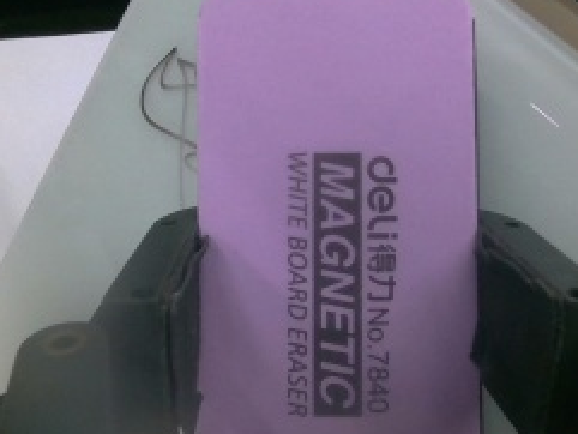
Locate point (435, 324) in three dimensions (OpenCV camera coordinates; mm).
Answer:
(24, 18, 86)

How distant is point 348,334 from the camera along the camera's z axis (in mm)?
86

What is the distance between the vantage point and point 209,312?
89 millimetres

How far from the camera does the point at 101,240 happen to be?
0.652 ft

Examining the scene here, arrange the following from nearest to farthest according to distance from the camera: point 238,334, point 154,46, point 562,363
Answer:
point 562,363 → point 238,334 → point 154,46

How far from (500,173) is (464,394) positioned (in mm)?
47

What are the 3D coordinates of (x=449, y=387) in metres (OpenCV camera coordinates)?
(0.026, 0.028, 0.086)

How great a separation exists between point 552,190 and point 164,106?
0.408 ft

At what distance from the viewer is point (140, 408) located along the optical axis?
7.1 cm

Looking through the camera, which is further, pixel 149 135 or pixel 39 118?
pixel 39 118

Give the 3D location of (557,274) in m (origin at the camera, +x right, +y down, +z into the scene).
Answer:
(0.037, 0.008, 0.072)

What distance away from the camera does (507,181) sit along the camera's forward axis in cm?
10.9

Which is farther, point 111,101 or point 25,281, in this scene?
point 25,281

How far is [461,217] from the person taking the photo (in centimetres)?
8.6

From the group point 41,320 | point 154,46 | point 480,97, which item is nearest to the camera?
point 480,97

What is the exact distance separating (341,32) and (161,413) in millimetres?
66

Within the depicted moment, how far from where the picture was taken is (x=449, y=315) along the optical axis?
0.086 metres

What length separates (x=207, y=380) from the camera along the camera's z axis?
0.291ft

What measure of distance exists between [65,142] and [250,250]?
16.2 centimetres

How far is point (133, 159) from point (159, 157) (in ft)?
0.051

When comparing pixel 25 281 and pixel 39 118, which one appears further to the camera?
pixel 39 118

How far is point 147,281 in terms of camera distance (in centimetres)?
7.4
